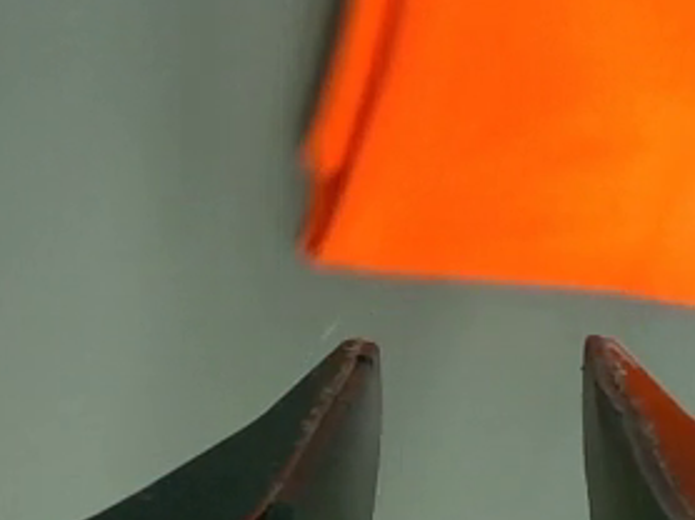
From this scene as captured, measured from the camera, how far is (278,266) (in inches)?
11.38

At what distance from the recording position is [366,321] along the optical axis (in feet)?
1.014

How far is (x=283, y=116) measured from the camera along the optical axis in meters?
0.278

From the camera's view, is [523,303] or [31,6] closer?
[31,6]

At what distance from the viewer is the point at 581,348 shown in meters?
0.361

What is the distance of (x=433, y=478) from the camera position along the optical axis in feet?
1.116

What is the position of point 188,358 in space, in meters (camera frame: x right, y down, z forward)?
(-0.044, 0.028, 0.283)

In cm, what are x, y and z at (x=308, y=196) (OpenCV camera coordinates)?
(-1.1, -1.9, 28.7)

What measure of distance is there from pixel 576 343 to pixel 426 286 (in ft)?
0.251

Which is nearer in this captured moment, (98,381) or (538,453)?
(98,381)

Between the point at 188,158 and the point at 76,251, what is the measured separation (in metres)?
0.037

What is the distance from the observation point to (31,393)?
263 millimetres

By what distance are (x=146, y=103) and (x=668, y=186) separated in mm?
178

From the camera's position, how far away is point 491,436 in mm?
349

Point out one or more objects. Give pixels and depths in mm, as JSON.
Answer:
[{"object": "shirt", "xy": [623, 48], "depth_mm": 298}]

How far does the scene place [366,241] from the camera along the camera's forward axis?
0.283m

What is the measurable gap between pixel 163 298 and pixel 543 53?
130mm

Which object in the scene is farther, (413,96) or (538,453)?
(538,453)
